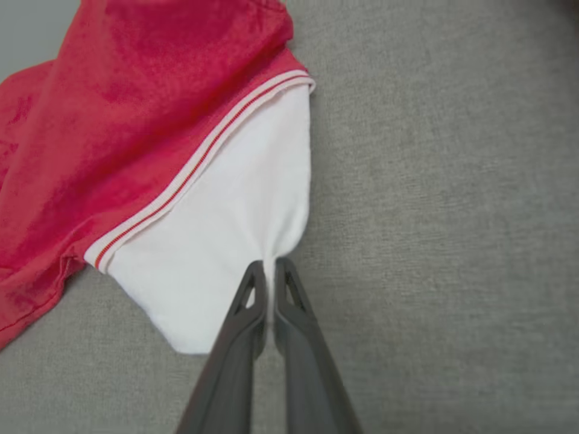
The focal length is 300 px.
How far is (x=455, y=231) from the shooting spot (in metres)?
0.11

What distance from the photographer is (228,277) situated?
0.435ft

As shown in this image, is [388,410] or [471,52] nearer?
[388,410]

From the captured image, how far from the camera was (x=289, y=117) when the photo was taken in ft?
0.48

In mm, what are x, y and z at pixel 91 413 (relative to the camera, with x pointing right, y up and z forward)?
(-112, -111, 149)

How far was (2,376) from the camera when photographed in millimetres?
188

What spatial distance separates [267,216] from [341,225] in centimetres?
3.2

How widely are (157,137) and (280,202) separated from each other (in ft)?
0.30

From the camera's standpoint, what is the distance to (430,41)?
0.14 m

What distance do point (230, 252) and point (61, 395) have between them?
0.15 metres

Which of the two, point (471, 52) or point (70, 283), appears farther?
point (70, 283)

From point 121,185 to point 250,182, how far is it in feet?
0.28

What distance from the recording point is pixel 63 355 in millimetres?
168

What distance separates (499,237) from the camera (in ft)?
0.35

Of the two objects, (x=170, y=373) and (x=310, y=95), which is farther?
(x=310, y=95)

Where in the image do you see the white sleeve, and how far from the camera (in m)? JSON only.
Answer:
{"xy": [224, 228], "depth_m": 0.142}

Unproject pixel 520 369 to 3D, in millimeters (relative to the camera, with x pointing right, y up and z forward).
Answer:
(72, -48, 93)

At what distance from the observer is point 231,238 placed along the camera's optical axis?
13.8 centimetres
